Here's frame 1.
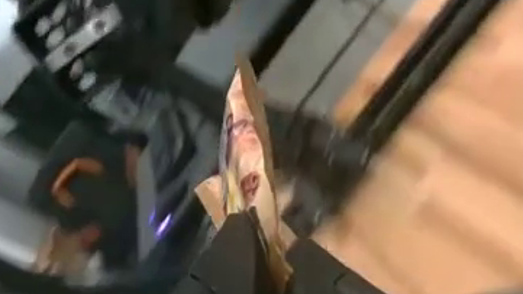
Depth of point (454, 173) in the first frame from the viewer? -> The range from the camera to point (454, 173) in the first frame is 56.5 cm.
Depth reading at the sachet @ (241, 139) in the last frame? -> The depth of the sachet @ (241, 139) in the last frame is 11.7 cm.
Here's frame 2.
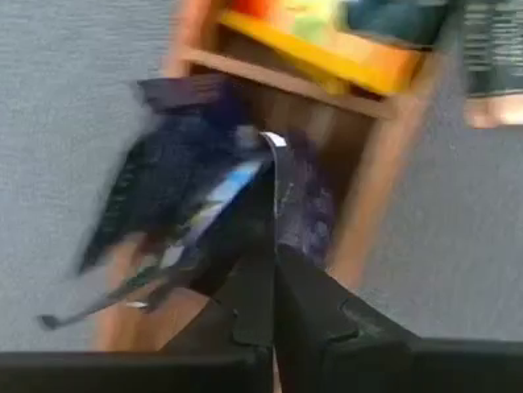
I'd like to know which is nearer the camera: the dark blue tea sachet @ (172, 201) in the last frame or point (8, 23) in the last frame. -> Of the dark blue tea sachet @ (172, 201) in the last frame and point (8, 23) in the last frame, nearest the camera position is the dark blue tea sachet @ (172, 201) in the last frame.
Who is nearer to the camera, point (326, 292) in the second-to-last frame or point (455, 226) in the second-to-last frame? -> In the depth comparison of point (326, 292) in the second-to-last frame and point (455, 226) in the second-to-last frame, the closer one is point (326, 292) in the second-to-last frame.
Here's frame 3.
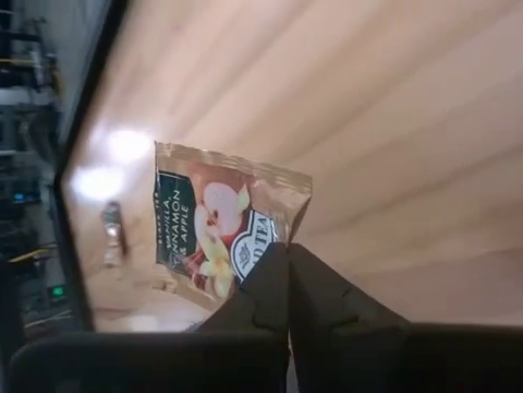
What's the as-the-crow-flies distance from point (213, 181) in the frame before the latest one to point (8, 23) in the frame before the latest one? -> The Euclidean distance from point (213, 181) in the frame before the latest one to point (8, 23) in the frame before the latest one measures 14.4 cm.
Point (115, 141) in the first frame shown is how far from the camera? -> Point (115, 141) in the first frame shown sits 215.2 cm from the camera.
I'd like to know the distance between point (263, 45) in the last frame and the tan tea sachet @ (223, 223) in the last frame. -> The distance separating point (263, 45) in the last frame and the tan tea sachet @ (223, 223) in the last frame is roughly 10.2 cm.
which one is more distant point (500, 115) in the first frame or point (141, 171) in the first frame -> Seen from the camera, of point (500, 115) in the first frame and point (141, 171) in the first frame the further one is point (141, 171) in the first frame.
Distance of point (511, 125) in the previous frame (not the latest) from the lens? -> Point (511, 125) in the previous frame (not the latest) has a depth from the camera of 16.7 cm.
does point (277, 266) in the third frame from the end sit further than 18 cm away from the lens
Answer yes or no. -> no
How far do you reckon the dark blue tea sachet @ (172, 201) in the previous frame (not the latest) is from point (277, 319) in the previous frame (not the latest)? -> The straight-line distance between the dark blue tea sachet @ (172, 201) in the previous frame (not the latest) and point (277, 319) in the previous frame (not the latest) is 6.0 cm.
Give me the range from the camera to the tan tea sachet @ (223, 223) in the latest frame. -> Measured from the camera, the tan tea sachet @ (223, 223) in the latest frame is 12.3 cm away.
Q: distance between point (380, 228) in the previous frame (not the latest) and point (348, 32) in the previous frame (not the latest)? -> Point (380, 228) in the previous frame (not the latest) and point (348, 32) in the previous frame (not the latest) sit about 9.2 cm from each other.
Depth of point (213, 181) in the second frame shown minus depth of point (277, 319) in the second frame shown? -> With point (277, 319) in the second frame shown set to zero depth, point (213, 181) in the second frame shown sits at 4.6 cm.
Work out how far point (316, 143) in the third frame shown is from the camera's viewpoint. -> The camera is separated from point (316, 143) in the third frame shown by 15.9 cm.
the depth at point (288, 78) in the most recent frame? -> The camera depth at point (288, 78) in the most recent frame is 16.7 cm.
